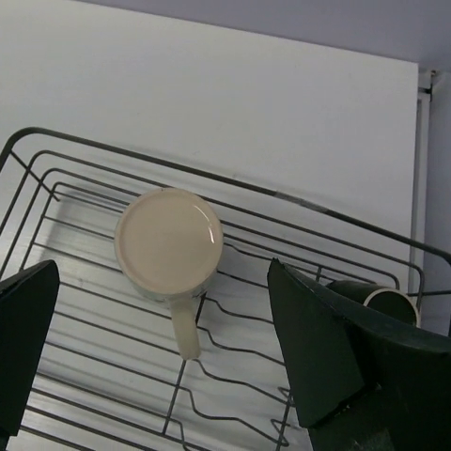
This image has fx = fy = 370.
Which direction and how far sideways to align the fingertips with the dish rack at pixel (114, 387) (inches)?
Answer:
2.3 in left, roughly.
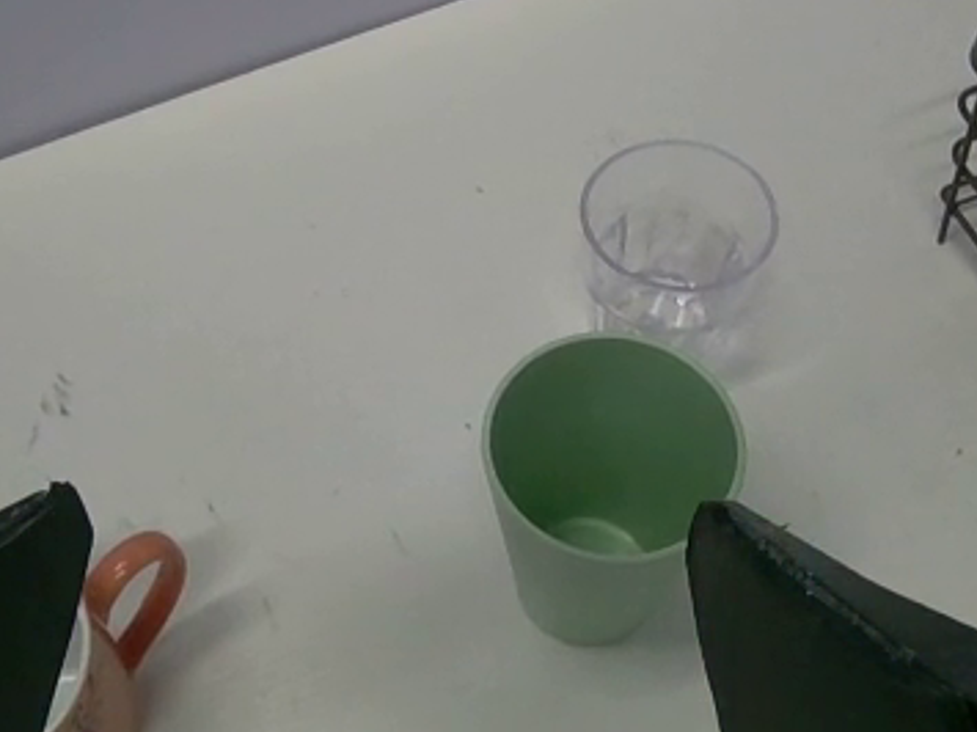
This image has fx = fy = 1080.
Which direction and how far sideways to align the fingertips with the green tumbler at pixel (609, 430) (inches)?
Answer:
3.0 in right, roughly.
